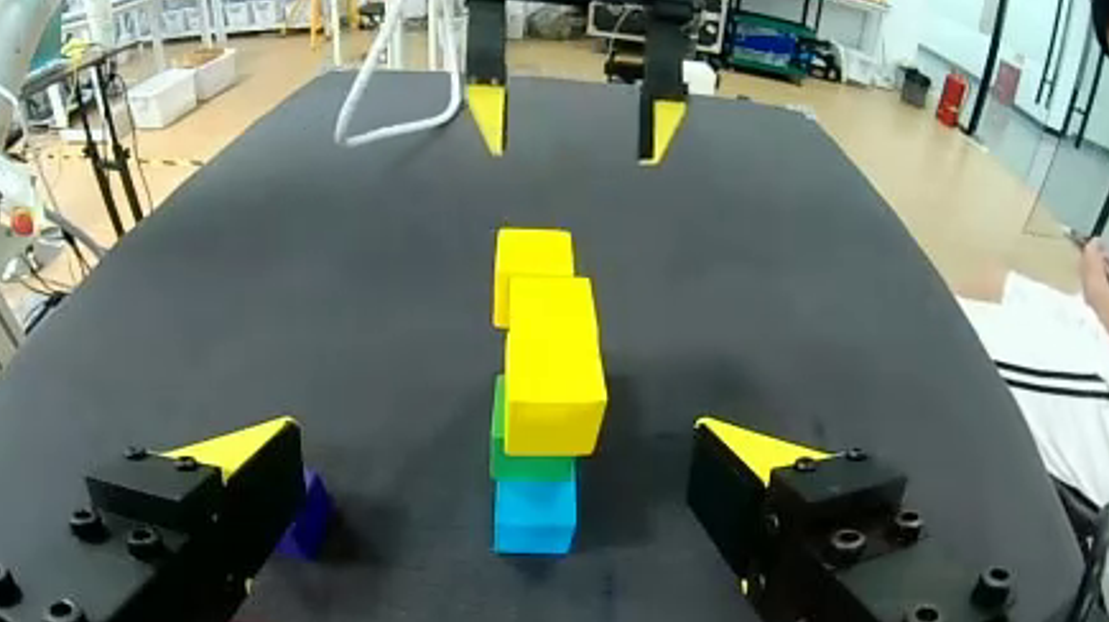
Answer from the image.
Side to side, the width of the yellow cube at [554, 365] is about 3.0 cm.
The image puts the yellow cube at [554, 365] at a depth of 16.5 cm.
